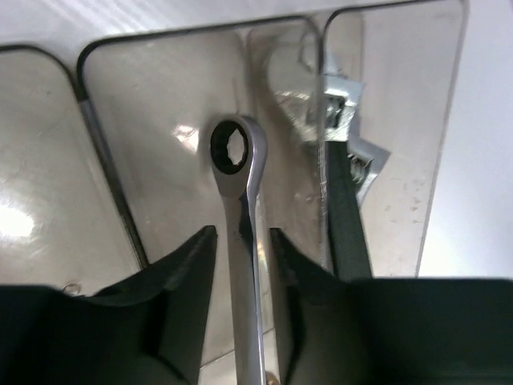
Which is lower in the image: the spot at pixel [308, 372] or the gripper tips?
The spot at pixel [308, 372].
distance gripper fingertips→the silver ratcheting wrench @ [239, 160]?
About 3.4 cm.
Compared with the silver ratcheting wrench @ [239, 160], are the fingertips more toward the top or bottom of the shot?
Bottom.
